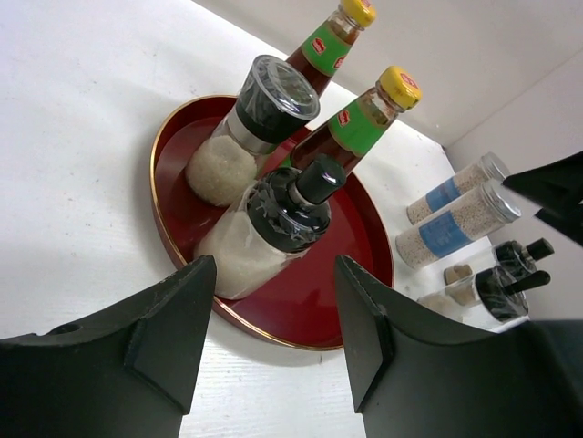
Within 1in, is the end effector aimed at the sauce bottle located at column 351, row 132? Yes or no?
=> no
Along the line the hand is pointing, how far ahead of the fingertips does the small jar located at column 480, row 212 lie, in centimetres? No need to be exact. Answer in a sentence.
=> The remaining forward travel before the fingers are even with the small jar located at column 480, row 212 is 20cm.
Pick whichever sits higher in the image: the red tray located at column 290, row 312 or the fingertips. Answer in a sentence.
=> The fingertips are higher in the image.
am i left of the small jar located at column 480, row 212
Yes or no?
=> yes
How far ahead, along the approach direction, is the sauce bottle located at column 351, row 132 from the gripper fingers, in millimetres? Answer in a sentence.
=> The fingertips would draw level with the sauce bottle located at column 351, row 132 after a forward move of 143mm.
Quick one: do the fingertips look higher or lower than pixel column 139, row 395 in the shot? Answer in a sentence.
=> The fingertips are higher in the shot.
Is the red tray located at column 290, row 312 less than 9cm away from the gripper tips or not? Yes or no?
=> no
